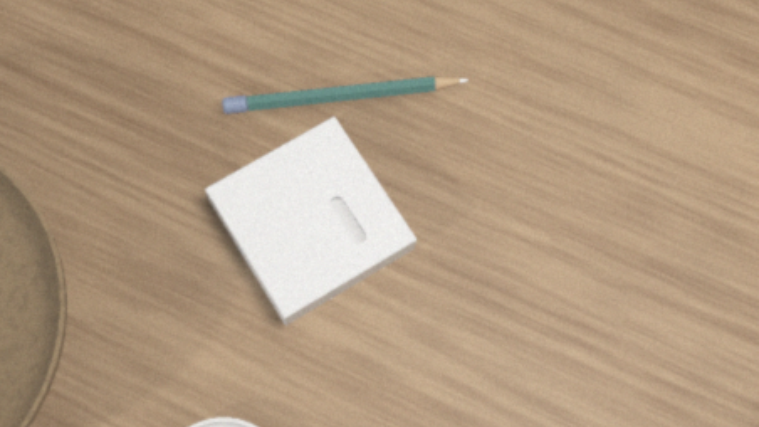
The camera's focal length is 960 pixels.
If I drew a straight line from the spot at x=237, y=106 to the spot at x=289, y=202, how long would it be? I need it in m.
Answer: 0.053
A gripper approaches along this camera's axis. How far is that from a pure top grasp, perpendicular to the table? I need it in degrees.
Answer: 19
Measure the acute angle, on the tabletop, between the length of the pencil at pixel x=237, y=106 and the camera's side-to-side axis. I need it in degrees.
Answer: 8
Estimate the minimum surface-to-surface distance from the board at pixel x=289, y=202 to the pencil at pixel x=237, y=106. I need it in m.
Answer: 0.011
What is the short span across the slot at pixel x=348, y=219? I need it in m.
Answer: 0.006
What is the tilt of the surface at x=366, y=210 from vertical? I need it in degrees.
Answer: 89
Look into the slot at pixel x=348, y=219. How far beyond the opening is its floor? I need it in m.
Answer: 0.004
